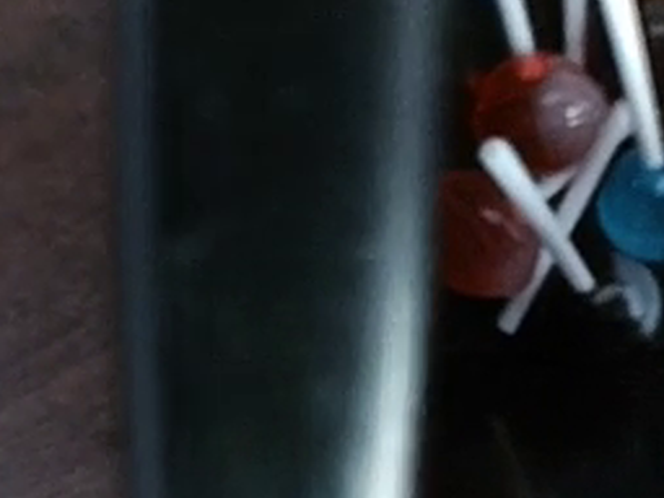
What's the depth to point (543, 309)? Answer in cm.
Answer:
10.3cm from the camera.
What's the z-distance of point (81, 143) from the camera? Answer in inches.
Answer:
Around 4.0in.
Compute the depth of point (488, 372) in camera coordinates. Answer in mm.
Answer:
It's about 102mm away.
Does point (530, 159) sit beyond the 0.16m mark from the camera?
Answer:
No.
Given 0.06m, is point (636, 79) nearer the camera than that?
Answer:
No.
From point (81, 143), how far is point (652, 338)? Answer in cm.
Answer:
Straight line: 7.3cm.
